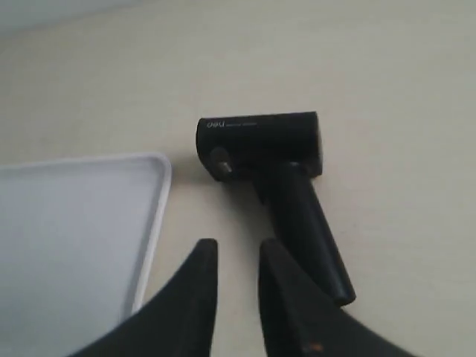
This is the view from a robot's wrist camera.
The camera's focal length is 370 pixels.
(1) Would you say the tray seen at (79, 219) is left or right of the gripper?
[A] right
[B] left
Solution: B
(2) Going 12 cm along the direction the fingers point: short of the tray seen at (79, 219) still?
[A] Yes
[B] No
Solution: A
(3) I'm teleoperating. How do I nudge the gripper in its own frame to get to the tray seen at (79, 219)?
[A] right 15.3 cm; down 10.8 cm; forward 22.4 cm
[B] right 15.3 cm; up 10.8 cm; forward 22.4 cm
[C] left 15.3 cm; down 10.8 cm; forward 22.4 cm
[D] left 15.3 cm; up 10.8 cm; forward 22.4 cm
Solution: C
